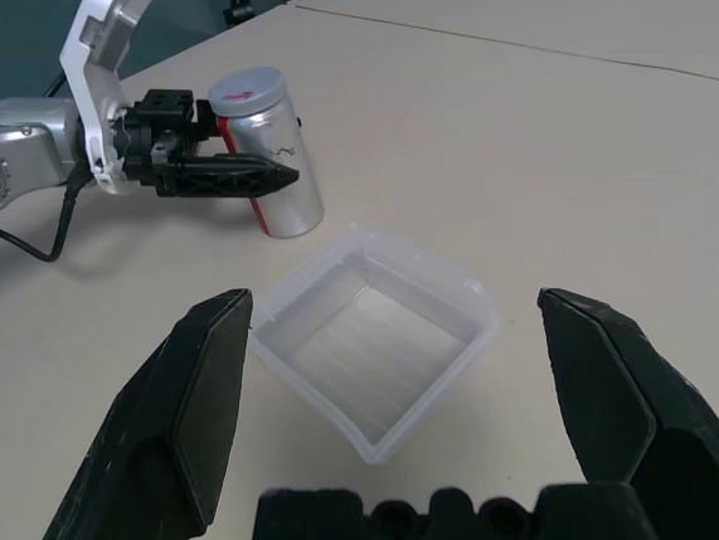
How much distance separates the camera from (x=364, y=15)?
0.708 m

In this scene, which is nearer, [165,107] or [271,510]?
[271,510]

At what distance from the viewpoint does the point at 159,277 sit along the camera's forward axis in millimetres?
368

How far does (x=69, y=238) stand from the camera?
43.0cm

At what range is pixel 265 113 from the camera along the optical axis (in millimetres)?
320

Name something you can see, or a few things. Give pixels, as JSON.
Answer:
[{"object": "clear plastic box", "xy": [372, 340]}]

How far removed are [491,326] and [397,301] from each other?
2.59 inches

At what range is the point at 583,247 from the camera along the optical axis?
305mm

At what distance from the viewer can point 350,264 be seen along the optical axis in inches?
12.45

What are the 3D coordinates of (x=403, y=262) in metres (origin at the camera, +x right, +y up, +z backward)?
(0.027, 0.005, -0.306)

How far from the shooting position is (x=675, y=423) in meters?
0.074

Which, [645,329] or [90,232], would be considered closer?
[645,329]

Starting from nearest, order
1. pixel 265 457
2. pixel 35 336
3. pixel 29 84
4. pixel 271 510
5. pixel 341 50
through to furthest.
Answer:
1. pixel 271 510
2. pixel 265 457
3. pixel 35 336
4. pixel 341 50
5. pixel 29 84

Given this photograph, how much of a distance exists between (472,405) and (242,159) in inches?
8.10

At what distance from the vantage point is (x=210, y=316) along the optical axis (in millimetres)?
100

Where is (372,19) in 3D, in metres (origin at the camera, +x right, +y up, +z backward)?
(0.017, 0.350, -0.692)

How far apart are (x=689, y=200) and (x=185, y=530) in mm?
344

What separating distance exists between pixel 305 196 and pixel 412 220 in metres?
0.080
